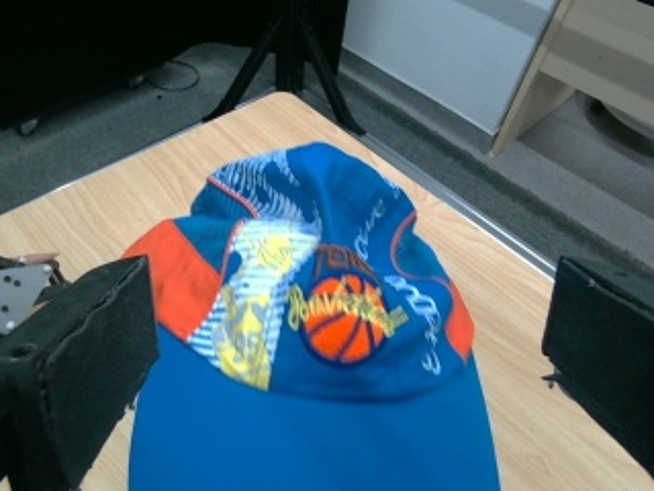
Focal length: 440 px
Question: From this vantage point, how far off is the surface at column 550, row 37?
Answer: approximately 1.27 meters

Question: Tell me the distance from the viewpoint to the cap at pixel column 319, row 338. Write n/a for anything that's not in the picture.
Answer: approximately 0.16 meters

